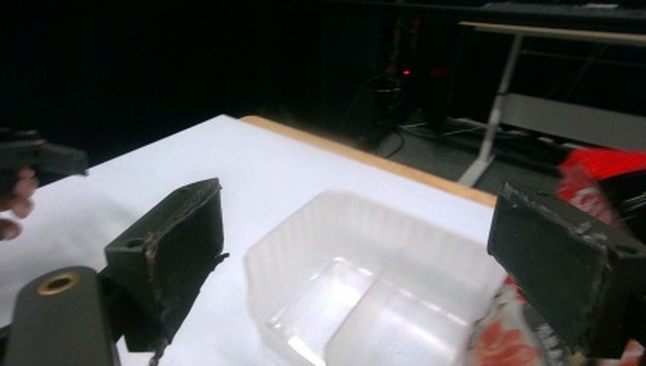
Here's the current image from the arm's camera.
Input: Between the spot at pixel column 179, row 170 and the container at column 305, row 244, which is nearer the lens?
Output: The container at column 305, row 244 is closer.
